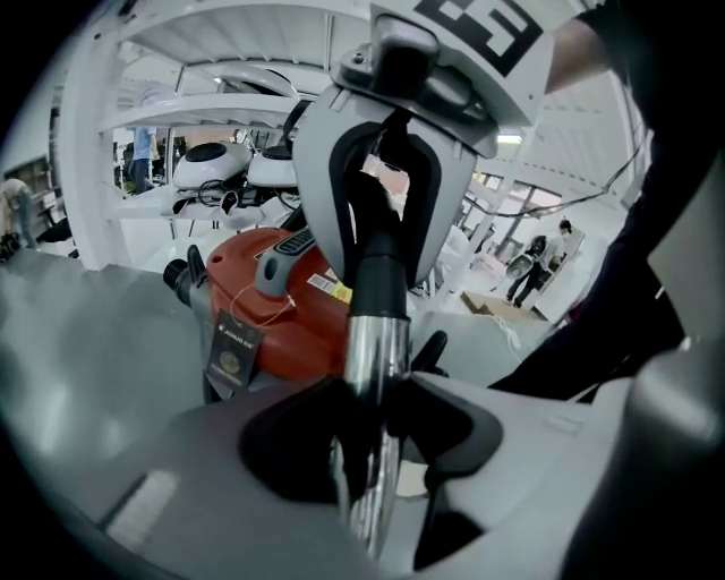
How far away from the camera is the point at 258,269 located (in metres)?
0.145

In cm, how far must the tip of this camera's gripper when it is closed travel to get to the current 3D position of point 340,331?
6.7

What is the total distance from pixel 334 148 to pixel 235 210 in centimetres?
65.6

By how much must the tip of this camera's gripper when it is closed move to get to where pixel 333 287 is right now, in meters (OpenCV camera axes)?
(-0.048, -0.056, 0.095)

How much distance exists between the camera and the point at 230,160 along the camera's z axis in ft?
1.592

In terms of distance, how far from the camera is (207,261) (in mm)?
151

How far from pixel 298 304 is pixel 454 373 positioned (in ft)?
2.710

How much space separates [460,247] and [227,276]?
1.047 m

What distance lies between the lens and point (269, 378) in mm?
158

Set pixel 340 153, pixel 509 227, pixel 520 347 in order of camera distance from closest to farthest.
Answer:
pixel 340 153
pixel 520 347
pixel 509 227

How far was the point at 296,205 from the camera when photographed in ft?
1.862

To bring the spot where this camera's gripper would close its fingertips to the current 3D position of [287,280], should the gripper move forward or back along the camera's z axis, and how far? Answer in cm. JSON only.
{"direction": "forward", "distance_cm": 4.2}

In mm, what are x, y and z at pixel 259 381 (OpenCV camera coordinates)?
(-114, 99, 152)

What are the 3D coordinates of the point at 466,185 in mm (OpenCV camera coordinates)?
(59, -62, 84)

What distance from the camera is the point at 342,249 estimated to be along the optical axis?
93 millimetres

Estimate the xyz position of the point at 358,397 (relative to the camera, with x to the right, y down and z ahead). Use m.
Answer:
(-0.004, 0.055, 0.078)

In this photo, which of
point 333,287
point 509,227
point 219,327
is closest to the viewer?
point 219,327

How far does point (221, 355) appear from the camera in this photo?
137 mm

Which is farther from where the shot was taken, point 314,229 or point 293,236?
point 293,236

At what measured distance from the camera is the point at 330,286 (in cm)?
20.4

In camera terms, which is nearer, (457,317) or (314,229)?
(314,229)

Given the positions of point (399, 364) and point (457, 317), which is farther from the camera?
point (457, 317)

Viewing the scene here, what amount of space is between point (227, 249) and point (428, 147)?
0.224 metres

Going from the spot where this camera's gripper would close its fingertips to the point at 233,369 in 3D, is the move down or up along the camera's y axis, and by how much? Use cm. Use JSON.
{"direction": "down", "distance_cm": 2.9}

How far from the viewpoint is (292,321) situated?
16.0 centimetres

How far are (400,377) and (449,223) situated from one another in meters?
0.092

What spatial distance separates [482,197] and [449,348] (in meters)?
0.768
